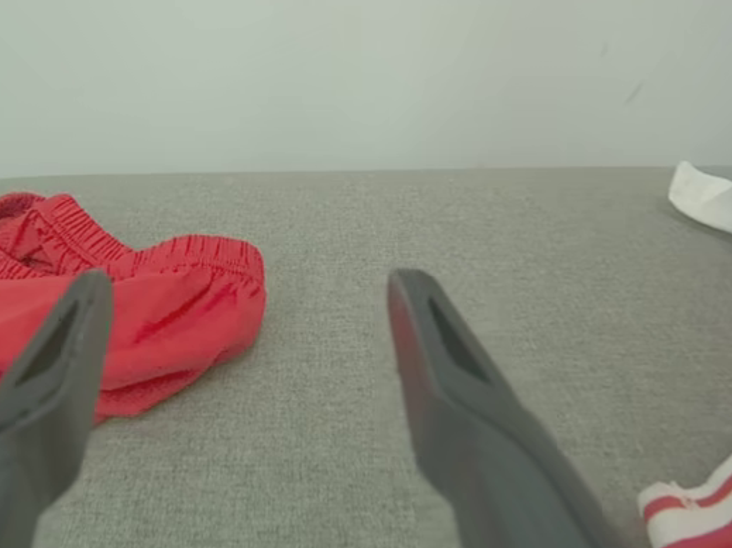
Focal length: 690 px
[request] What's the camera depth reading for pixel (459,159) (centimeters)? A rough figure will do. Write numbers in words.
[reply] sixty-five centimetres
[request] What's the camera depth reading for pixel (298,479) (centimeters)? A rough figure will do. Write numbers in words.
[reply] twenty-three centimetres
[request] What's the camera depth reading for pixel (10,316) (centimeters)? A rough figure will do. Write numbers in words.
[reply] twenty-three centimetres
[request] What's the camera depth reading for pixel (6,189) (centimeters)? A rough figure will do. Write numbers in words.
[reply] forty-seven centimetres
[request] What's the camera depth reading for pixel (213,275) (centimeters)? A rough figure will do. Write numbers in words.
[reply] twenty-seven centimetres
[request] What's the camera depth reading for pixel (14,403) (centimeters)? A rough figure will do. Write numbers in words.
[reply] seven centimetres
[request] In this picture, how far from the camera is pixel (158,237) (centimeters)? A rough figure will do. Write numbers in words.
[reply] thirty-seven centimetres
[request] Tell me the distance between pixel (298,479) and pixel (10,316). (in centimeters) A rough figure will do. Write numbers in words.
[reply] twelve centimetres
